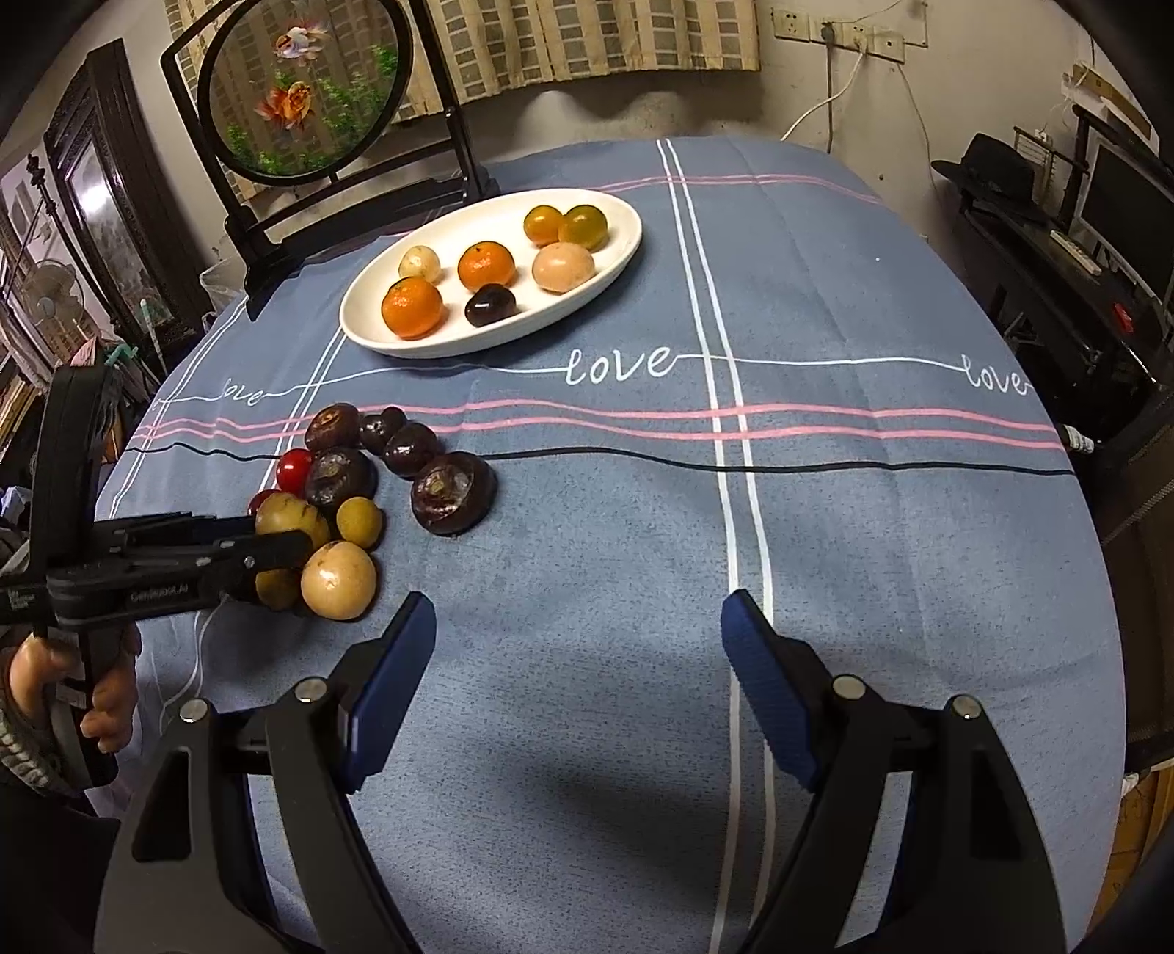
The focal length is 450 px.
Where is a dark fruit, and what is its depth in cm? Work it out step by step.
Position in the image: (454, 492)
Endpoints: (421, 525), (485, 461)
Span in the image = sqrt((485 - 421)^2 + (525 - 461)^2) = 91 px
Real span: about 4.4 cm
Distance from the camera = focal length * real span / span in the image = 450 * 4.4 / 91 = 21.8 cm
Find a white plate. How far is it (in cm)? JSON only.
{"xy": [495, 220], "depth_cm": 39.3}
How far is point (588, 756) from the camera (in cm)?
14.3
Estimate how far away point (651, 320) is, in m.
0.270
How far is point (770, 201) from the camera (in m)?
0.331
